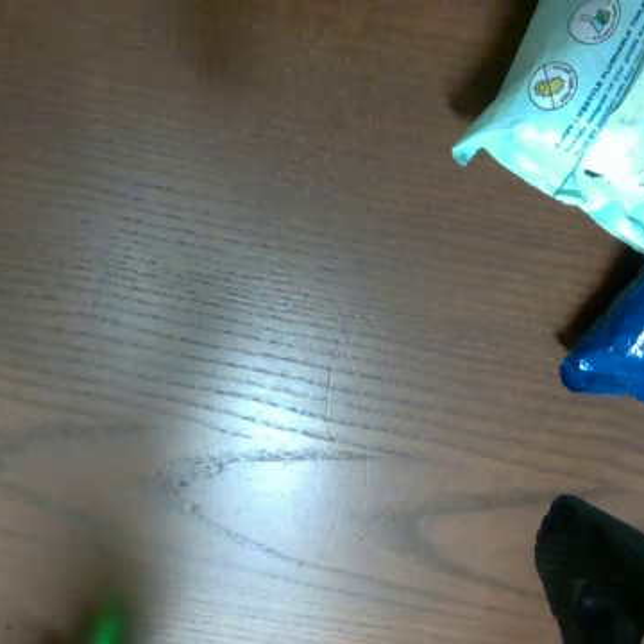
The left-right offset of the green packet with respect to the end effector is 0.109 meters right.
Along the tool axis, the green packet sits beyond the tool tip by 0.106 meters.
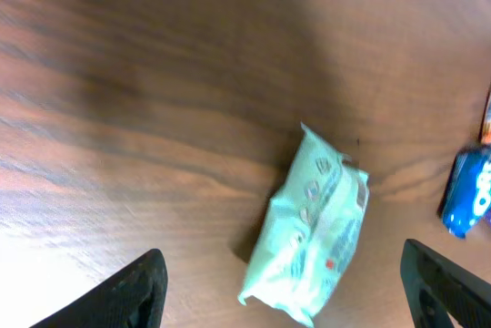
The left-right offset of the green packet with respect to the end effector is 0.020 meters right.
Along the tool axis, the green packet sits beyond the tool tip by 0.080 meters.
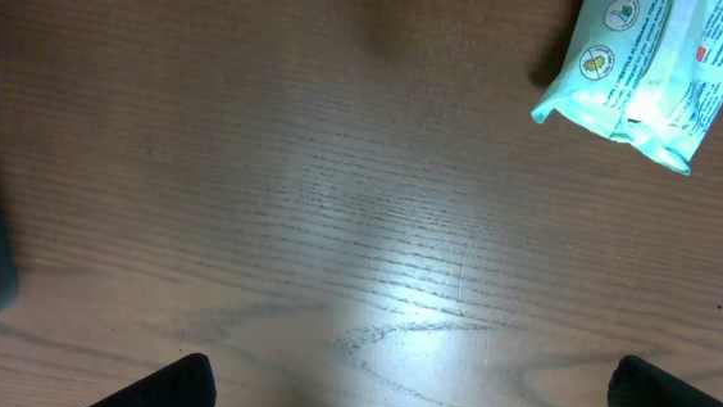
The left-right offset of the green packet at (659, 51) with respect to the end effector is 0.099 meters right.
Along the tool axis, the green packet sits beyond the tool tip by 0.106 meters.
